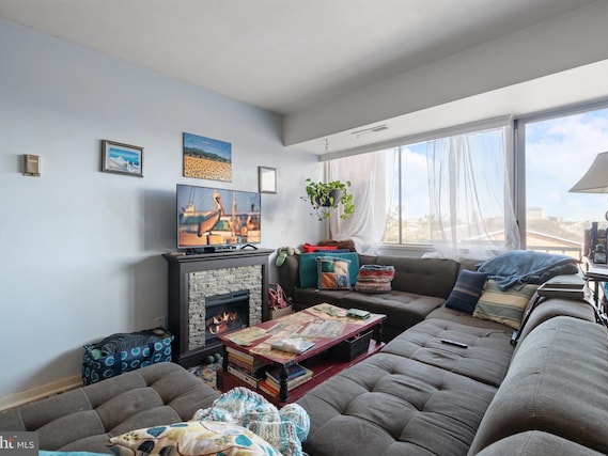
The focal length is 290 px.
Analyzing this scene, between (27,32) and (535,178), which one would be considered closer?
(27,32)

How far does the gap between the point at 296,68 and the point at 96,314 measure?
2.72 m

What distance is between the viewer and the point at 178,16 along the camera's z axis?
6.52ft

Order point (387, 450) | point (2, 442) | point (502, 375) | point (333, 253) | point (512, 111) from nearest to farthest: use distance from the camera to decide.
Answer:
point (2, 442) < point (387, 450) < point (502, 375) < point (512, 111) < point (333, 253)

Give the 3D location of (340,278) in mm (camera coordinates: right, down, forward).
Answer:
(419, 575, 3297)

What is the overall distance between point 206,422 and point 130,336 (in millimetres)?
1997

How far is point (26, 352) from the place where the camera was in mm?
2045

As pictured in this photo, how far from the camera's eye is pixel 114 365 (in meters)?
2.12

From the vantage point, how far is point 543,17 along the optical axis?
1977 millimetres

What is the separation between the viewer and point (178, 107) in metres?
2.84

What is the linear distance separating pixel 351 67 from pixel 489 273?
2.24 meters

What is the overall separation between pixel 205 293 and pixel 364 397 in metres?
1.85

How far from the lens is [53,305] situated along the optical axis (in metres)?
2.16

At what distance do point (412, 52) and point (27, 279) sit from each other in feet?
11.3

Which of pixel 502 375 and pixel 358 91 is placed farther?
pixel 358 91

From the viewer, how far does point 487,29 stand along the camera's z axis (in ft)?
6.92

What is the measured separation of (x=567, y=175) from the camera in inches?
102

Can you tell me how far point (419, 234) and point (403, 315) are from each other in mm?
1317

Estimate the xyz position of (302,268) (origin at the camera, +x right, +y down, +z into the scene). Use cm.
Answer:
(-1, 49, 347)

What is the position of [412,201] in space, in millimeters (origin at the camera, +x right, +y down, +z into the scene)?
(1355, -332, 3561)

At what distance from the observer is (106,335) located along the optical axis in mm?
2392

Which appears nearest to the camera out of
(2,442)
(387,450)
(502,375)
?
(2,442)
